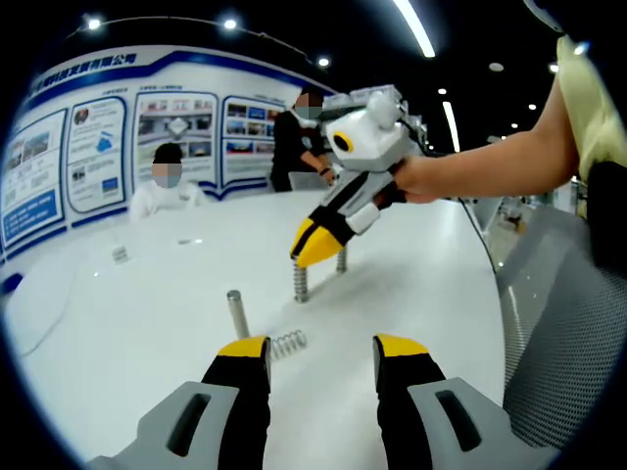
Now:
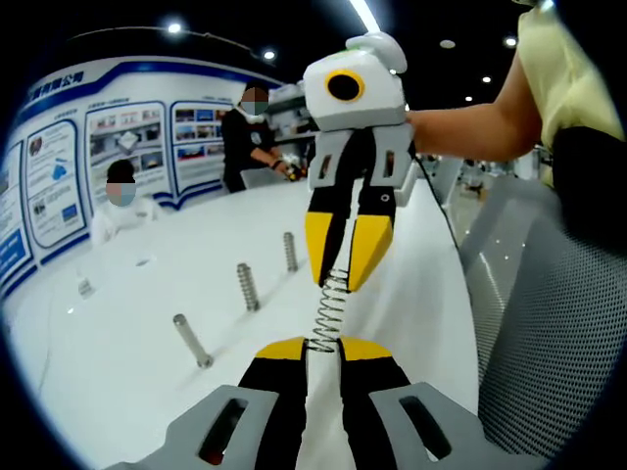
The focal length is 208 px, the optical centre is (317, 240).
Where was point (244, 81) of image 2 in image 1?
[298, 85]
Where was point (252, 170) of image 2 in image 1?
[300, 173]
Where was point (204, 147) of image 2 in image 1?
[253, 144]
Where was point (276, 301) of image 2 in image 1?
[323, 295]
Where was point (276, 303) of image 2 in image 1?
[323, 297]
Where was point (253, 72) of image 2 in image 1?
[307, 77]
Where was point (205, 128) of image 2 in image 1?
[256, 126]
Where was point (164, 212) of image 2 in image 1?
[207, 200]
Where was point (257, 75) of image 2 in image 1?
[310, 81]
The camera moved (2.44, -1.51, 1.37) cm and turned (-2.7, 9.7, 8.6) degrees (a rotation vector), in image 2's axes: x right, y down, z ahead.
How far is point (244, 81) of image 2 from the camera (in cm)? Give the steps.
Match in image 1: (298, 85)
Lens distortion: too large to triangulate
Depth ≈ 221.9 cm
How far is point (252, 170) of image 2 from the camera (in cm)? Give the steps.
Match in image 1: (300, 173)
Lens distortion: small
Without the rotation = (300, 173) rotated by (2.7, -9.7, -8.6) degrees = (252, 166)
Shift in y = 166 − 170 = -4 px, too small to triangulate
Depth ≈ 135.4 cm
